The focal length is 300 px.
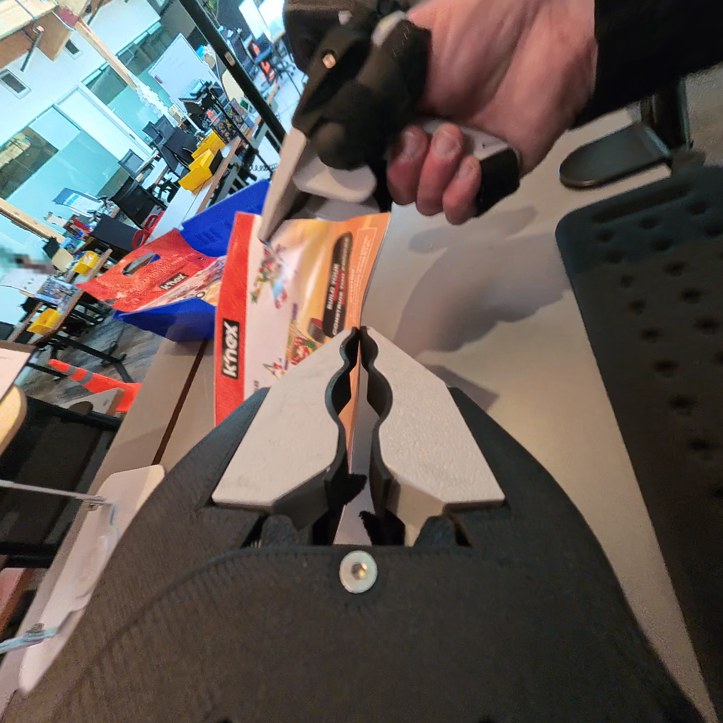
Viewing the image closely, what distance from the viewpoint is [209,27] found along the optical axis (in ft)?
3.222

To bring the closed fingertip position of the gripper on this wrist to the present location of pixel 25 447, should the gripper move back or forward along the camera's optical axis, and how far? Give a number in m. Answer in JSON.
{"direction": "forward", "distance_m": 0.821}

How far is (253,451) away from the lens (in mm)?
74

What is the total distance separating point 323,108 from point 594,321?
21.5 centimetres

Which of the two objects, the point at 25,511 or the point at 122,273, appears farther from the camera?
the point at 25,511

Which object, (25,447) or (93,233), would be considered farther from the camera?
(93,233)

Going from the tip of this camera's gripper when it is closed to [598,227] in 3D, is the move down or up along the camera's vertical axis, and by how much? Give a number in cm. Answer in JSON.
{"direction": "up", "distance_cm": 8.4}

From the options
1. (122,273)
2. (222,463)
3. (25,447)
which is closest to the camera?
(222,463)

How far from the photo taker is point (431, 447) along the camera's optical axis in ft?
0.247

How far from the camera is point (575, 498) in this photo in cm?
17.6

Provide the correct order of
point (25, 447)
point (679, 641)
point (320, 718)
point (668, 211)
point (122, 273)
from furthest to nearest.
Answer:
point (25, 447), point (122, 273), point (668, 211), point (679, 641), point (320, 718)

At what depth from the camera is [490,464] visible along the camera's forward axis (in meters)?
0.071

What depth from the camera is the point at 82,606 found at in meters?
0.339

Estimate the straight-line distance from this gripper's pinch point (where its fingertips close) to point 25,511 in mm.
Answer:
1449

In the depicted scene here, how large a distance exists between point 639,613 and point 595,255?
211mm

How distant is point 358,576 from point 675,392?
0.199 meters

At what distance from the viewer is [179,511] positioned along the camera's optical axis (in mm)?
62

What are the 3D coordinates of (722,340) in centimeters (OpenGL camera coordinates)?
(19.0, 1.1, -15.9)

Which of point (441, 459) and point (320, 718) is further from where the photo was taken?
point (441, 459)

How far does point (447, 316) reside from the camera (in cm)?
28.3

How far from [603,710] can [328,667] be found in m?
0.034

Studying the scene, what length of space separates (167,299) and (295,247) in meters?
0.374

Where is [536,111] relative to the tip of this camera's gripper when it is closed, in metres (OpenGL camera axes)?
(0.091, 0.114, -0.006)

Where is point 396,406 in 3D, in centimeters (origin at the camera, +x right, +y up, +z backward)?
(1.0, -1.3, -8.8)

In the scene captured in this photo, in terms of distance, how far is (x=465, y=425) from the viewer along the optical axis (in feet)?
0.268

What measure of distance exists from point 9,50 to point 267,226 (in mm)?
8654

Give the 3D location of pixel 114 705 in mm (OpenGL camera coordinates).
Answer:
(-30, -42, -37)
